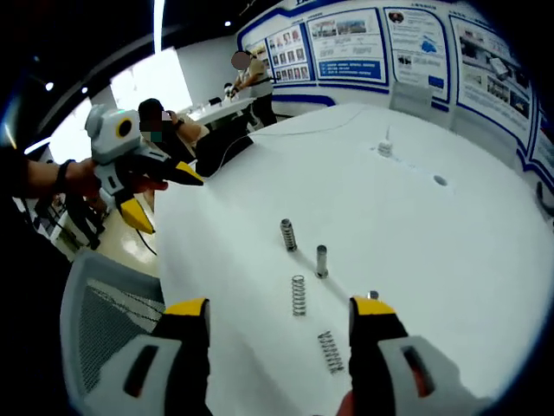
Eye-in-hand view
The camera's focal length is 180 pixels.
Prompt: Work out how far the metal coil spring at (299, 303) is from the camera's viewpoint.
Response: The depth is 20.5 centimetres.

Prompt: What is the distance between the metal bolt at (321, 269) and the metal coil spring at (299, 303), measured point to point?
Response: Just about 5.1 centimetres.

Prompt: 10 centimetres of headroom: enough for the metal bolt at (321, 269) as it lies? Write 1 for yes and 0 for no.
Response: 1

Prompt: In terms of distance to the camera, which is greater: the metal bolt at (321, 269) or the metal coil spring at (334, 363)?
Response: The metal bolt, by depth.

